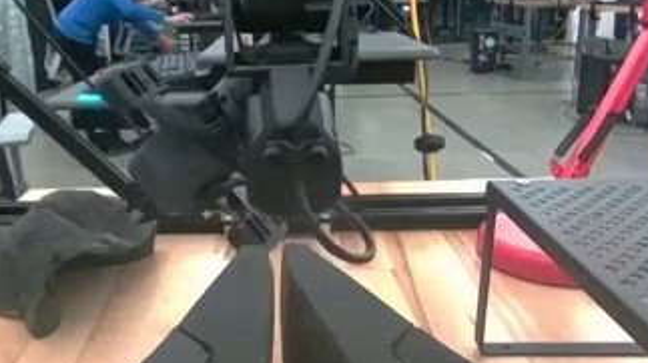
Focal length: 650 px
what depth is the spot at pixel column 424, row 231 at about 76.0 centimetres
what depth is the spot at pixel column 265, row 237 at about 46.3 centimetres
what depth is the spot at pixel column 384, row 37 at about 155.1 centimetres
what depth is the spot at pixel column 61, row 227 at about 53.6 centimetres
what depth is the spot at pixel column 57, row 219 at about 54.5 centimetres
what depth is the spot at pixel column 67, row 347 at about 50.8 centimetres
